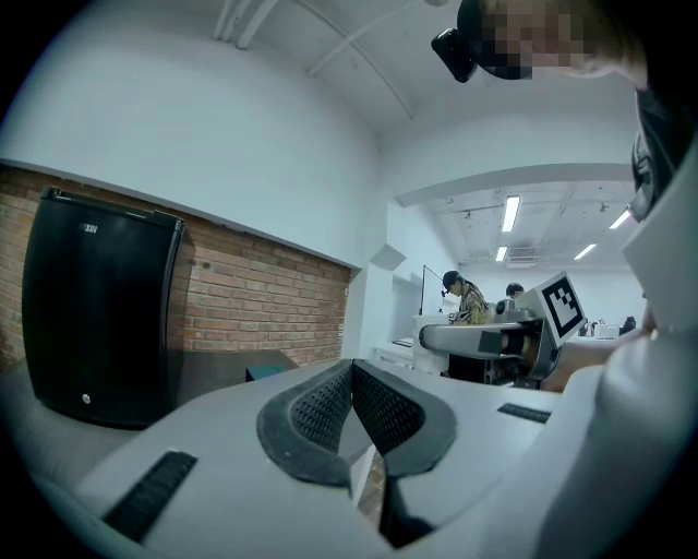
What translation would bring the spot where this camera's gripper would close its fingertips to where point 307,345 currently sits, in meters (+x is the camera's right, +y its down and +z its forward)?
(-0.316, 0.425, 0.999)

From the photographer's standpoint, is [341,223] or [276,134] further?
[341,223]

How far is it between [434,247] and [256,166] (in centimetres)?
318.8

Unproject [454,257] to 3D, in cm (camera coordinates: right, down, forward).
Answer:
(327.1, -67.7, 466.1)

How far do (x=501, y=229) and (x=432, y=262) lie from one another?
2.175 metres

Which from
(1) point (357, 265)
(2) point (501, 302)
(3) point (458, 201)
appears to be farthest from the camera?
(3) point (458, 201)

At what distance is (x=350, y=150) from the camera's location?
4.335 ft

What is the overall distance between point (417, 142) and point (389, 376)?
6.780 feet

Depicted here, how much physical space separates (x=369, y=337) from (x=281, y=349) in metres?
0.706

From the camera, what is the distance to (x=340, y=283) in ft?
4.508

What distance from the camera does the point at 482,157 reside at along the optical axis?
0.926 metres

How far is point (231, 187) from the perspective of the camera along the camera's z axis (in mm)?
651

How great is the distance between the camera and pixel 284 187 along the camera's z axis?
0.867 metres

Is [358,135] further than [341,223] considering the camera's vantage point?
Yes

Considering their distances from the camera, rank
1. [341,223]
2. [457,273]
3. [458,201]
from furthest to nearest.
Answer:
[458,201] > [457,273] > [341,223]

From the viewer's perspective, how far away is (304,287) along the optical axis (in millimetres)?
1118

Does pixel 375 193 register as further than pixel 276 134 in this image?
Yes

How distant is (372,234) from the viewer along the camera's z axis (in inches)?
54.20

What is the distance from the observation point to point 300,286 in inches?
43.10

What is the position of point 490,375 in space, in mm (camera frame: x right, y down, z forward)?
(153, 105, 132)

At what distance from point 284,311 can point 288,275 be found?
0.233 meters

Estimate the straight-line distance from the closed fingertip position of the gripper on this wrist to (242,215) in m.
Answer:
0.884

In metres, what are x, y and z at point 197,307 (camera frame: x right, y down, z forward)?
(-0.753, 0.142, 0.638)

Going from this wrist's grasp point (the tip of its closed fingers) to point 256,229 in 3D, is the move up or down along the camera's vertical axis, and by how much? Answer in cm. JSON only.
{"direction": "up", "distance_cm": 30.5}

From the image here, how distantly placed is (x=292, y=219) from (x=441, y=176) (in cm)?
124.4

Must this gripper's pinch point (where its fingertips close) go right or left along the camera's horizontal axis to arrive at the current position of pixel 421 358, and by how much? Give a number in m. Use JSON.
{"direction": "right", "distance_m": 0.070}

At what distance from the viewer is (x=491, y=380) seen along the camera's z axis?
0.431 feet
